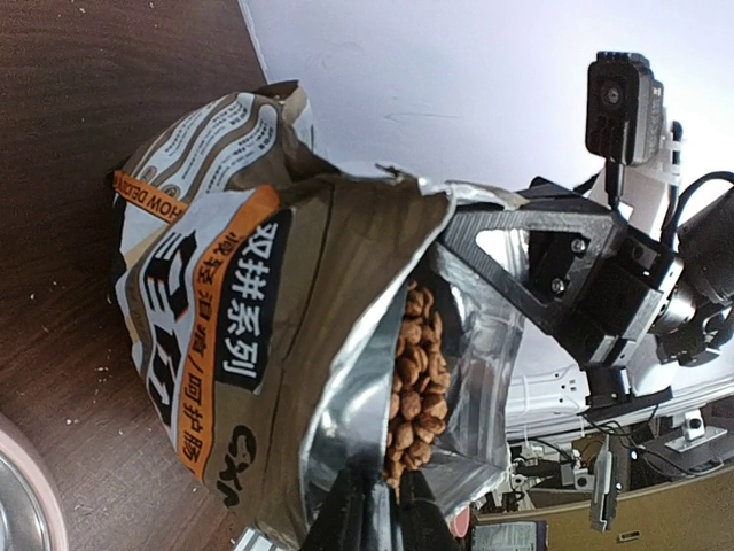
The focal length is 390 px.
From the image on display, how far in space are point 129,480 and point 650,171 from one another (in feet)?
1.275

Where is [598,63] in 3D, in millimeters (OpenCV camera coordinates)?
(108, -109, 146)

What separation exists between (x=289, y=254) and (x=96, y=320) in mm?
230

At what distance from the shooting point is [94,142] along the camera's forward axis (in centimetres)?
25.9

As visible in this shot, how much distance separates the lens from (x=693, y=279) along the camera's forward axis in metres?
0.180

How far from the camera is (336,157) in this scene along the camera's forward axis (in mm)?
631

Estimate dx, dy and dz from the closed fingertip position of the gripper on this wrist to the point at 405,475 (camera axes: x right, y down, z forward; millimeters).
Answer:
(6, -7, -7)

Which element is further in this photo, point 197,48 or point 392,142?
point 392,142

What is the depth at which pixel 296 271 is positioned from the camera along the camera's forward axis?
0.370ft

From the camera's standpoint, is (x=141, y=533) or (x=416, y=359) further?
(x=141, y=533)

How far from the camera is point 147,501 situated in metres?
0.233

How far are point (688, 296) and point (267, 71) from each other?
688mm

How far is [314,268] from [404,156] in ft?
1.756

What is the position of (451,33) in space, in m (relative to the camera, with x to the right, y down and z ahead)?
(0.115, -0.394, 0.507)

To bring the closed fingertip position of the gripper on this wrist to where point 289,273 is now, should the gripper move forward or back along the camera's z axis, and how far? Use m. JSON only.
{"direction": "forward", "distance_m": 0.020}

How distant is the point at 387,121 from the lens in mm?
586

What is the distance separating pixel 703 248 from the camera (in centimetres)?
16.8

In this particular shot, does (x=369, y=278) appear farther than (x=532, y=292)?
No

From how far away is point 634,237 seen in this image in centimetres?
15.5

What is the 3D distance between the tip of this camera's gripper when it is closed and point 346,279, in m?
0.057

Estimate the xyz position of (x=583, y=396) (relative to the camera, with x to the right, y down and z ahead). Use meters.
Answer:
(0.267, 0.142, 0.440)

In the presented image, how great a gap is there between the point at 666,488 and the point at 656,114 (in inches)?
121.84

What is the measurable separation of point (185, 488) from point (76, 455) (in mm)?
104

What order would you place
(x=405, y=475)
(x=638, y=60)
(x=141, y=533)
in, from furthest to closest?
(x=141, y=533), (x=638, y=60), (x=405, y=475)

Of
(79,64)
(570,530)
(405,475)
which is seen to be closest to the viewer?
(405,475)

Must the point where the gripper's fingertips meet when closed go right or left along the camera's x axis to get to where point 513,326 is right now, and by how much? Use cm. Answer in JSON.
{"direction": "right", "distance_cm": 6.1}

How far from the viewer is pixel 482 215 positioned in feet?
0.482
